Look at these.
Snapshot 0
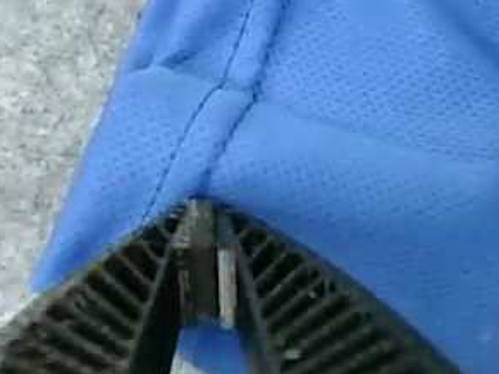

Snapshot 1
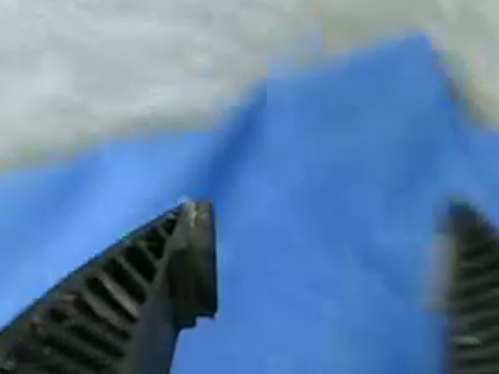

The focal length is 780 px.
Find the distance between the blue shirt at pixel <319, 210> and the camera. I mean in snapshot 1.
0.229 m
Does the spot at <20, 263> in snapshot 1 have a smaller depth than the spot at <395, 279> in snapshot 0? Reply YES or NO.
NO
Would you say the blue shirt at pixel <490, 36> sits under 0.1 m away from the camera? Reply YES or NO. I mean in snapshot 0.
NO
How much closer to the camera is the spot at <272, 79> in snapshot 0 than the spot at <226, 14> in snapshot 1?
0.106 m
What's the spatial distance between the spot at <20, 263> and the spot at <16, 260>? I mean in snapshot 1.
0.001 m
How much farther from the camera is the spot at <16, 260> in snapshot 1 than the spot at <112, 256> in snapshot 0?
0.109 m
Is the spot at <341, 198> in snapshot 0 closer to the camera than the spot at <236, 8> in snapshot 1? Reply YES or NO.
YES
